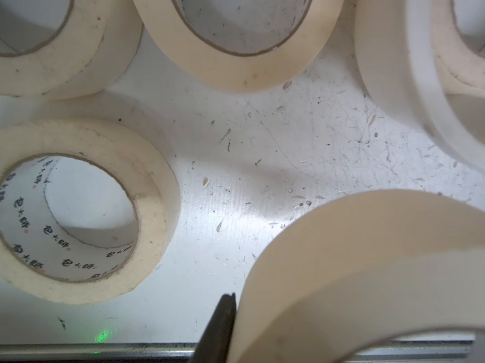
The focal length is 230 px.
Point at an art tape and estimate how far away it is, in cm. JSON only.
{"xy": [76, 63], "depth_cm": 11.8}
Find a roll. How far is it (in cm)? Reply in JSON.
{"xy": [38, 253], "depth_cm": 15.0}
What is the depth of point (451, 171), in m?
0.20
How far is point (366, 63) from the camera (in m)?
0.14
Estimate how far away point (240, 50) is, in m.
0.16
